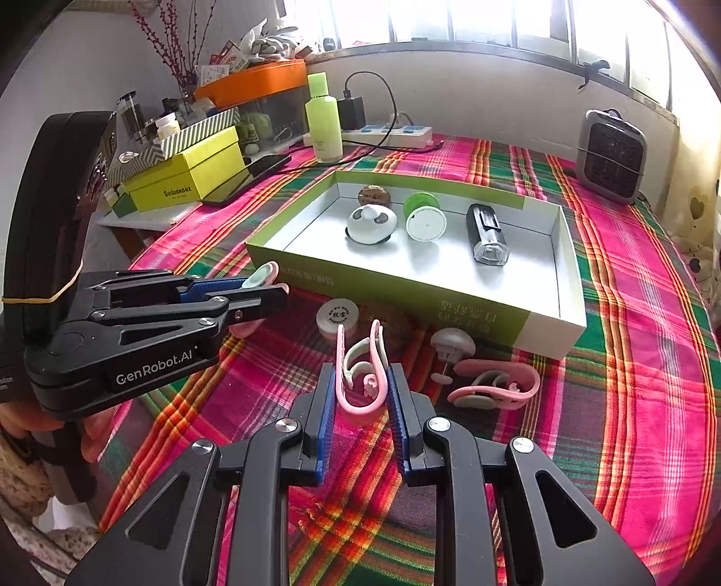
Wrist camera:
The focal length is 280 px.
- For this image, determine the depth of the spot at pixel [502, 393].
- 0.119 meters
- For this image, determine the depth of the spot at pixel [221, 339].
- 0.106 meters
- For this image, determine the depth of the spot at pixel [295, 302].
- 0.203 meters
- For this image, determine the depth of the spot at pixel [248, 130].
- 0.527 meters
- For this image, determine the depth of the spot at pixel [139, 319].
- 0.089 meters
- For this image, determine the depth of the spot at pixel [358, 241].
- 0.238 meters
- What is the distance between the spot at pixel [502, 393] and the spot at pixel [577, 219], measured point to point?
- 0.257 meters
